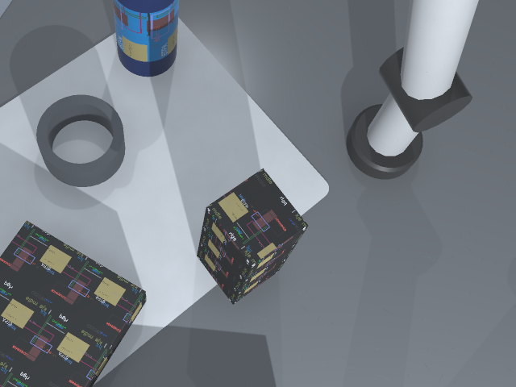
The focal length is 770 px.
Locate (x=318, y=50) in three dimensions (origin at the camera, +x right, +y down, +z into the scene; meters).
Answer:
(0.082, -0.192, 1.029)

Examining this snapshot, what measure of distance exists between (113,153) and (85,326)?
0.203 m

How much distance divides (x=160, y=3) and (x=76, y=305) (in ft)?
1.111

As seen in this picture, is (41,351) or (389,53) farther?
(389,53)

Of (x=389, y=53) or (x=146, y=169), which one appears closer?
(x=146, y=169)

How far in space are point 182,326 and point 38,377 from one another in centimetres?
17.3

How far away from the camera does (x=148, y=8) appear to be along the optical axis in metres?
0.834

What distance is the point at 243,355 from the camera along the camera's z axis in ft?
2.904

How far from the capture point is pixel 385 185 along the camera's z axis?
97.7 cm

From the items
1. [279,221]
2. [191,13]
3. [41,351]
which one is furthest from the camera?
[191,13]

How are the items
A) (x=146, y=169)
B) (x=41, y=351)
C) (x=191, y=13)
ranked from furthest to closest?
(x=191, y=13) → (x=146, y=169) → (x=41, y=351)

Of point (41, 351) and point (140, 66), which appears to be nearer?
point (41, 351)

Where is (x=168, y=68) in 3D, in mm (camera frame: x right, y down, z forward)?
(-115, -162, 988)

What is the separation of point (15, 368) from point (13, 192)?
0.727 feet

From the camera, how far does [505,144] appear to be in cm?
101.7

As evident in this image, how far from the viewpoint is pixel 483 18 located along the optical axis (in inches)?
42.45

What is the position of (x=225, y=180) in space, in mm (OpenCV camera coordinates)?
(-40, -16, 950)

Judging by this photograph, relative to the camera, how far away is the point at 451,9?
582 millimetres

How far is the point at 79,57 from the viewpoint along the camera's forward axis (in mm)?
980

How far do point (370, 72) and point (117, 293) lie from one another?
0.451 m

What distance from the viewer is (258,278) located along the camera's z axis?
0.842 m

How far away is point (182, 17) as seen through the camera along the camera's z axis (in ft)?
3.344

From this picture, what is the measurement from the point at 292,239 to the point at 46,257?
0.280 metres
